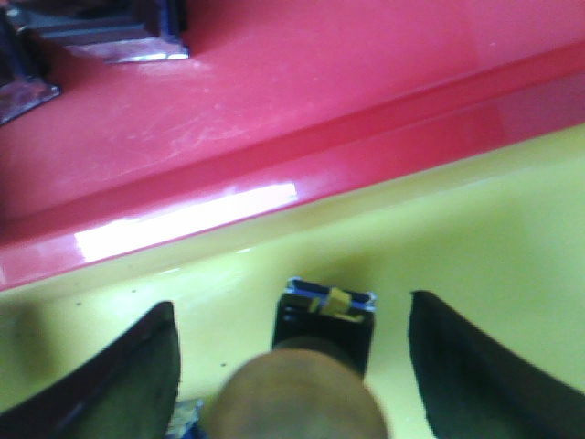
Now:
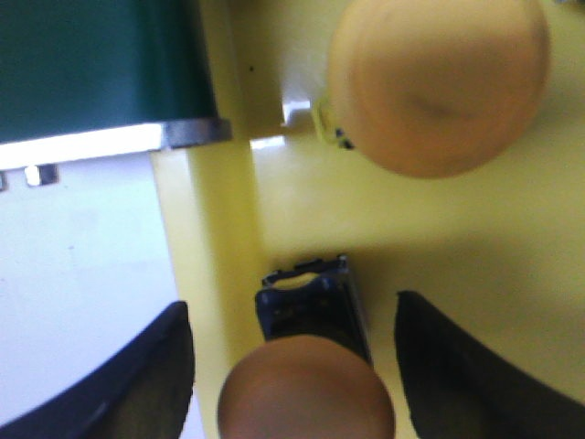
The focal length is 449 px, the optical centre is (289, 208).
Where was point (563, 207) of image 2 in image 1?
out of view
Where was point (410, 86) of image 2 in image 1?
out of view
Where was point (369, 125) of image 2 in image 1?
out of view
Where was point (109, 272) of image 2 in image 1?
out of view
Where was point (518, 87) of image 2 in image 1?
out of view
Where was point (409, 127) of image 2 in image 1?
out of view
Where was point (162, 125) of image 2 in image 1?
out of view
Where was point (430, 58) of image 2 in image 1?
out of view
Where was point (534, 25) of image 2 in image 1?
out of view
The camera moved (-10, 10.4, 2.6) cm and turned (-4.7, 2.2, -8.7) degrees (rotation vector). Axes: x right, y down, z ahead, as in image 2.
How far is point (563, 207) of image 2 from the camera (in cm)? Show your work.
In image 1: out of view, so can't triangulate
Depth: about 15.1 cm
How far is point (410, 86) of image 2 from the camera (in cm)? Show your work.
In image 1: out of view, so can't triangulate
Depth: about 7.8 cm
